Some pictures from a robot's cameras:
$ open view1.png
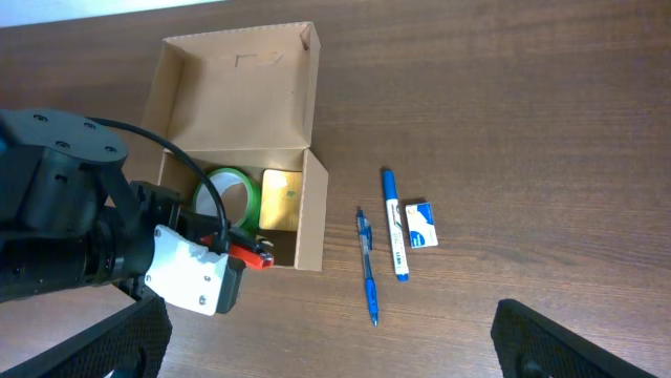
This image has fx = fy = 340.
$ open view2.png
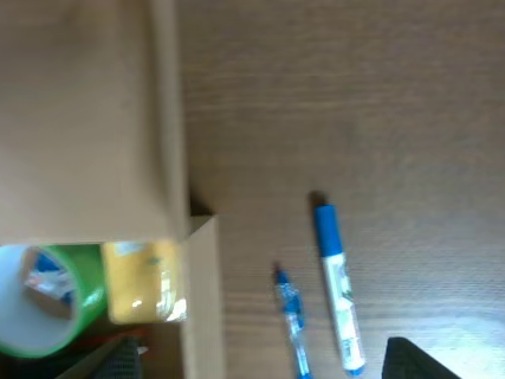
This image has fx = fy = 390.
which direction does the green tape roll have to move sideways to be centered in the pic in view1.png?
right
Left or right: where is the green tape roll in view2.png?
left
